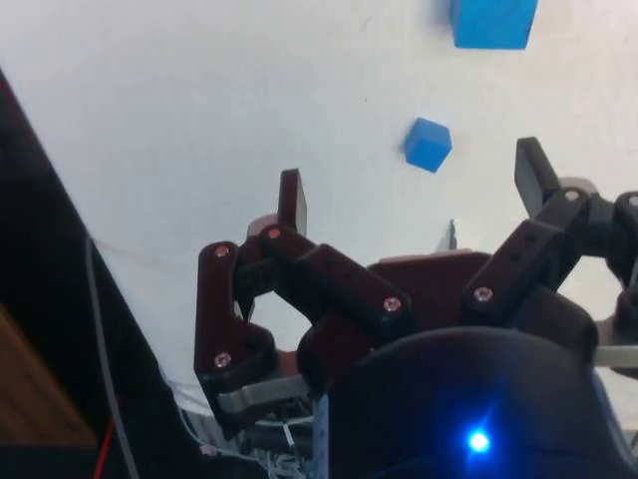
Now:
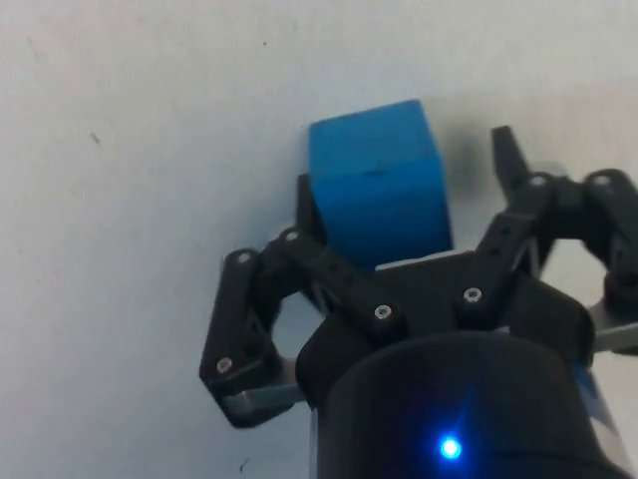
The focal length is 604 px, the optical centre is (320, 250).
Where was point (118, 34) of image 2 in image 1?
out of view
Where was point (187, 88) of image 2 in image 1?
out of view
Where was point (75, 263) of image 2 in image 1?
out of view
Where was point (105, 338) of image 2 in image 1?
[262, 54]
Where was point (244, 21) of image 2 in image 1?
out of view
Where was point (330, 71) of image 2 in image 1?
out of view
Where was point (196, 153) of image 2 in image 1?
out of view
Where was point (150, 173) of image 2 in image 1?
out of view
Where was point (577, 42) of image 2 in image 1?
out of view
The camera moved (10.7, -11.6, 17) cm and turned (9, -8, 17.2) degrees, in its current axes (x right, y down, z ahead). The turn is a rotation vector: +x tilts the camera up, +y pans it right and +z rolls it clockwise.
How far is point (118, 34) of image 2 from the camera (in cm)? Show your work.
Same point in image 1: out of view, so can't triangulate
Depth by eye ~ 23.5 cm
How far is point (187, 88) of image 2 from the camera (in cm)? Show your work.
Same point in image 1: out of view, so can't triangulate
Depth by eye ~ 24.8 cm
